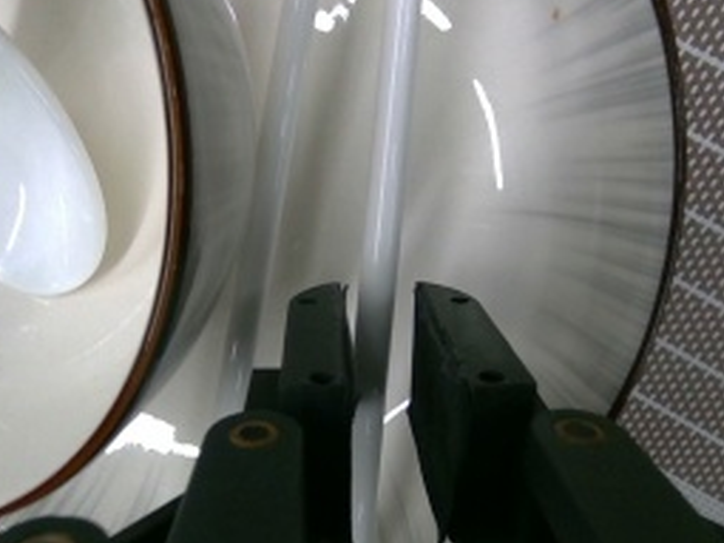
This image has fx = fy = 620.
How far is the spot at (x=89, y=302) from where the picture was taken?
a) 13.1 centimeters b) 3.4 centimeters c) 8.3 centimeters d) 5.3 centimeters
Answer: a
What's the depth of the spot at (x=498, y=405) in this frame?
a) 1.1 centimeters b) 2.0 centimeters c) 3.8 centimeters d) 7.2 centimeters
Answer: d
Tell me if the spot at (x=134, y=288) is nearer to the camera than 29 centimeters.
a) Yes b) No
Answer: a
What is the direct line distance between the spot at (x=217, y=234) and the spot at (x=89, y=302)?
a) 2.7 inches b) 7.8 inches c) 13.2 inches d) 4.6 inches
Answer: a
